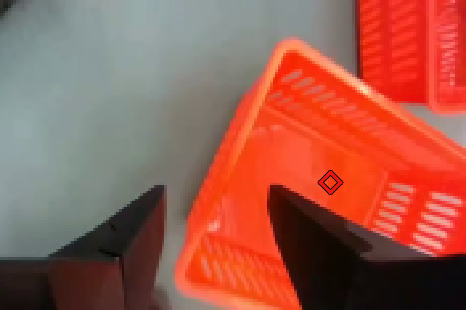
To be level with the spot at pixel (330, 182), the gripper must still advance 7.7 centimetres.
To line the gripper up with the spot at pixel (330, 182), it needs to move 7.8 centimetres right.
